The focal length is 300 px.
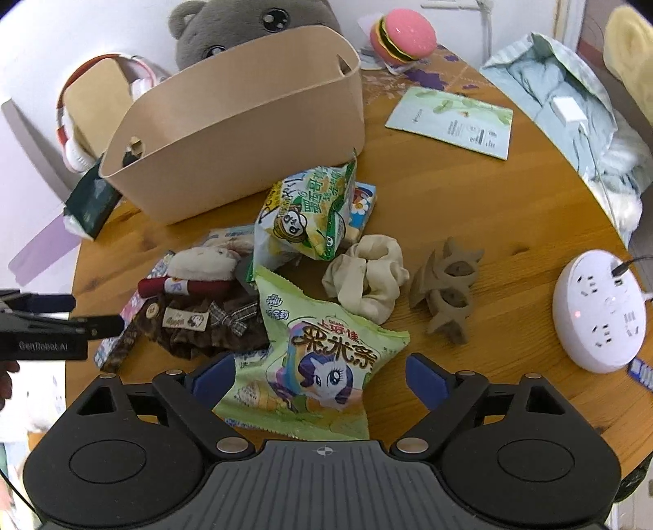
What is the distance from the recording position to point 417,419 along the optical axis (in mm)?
214

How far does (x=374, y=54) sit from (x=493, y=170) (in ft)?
1.06

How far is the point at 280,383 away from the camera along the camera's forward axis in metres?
0.17

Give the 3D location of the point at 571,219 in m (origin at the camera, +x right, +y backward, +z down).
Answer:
(0.274, -0.249, -0.076)

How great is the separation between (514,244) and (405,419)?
19.2 cm

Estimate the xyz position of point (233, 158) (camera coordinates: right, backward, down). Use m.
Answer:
(-0.087, -0.268, -0.125)

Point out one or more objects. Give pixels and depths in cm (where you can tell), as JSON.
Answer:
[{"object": "green sachet", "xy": [452, 118], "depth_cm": 32.9}, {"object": "white round power strip", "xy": [600, 310]}, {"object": "cream scrunchie", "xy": [367, 277], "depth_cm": 23.3}, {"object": "light green pony snack bag", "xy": [326, 358], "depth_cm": 17.4}, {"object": "green chip bag", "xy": [310, 220], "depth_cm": 19.9}]

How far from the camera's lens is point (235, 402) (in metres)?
0.19

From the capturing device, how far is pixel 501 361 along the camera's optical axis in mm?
216

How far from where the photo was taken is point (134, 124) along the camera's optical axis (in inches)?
12.68

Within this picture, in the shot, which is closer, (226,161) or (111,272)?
(226,161)

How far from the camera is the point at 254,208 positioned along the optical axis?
32.9cm

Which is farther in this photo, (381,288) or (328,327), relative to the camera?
(381,288)

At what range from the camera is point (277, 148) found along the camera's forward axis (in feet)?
0.89

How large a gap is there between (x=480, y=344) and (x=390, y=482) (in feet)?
0.70

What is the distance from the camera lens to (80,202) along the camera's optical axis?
0.35 metres

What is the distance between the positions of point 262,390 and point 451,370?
146 mm

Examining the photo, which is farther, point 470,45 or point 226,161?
point 470,45
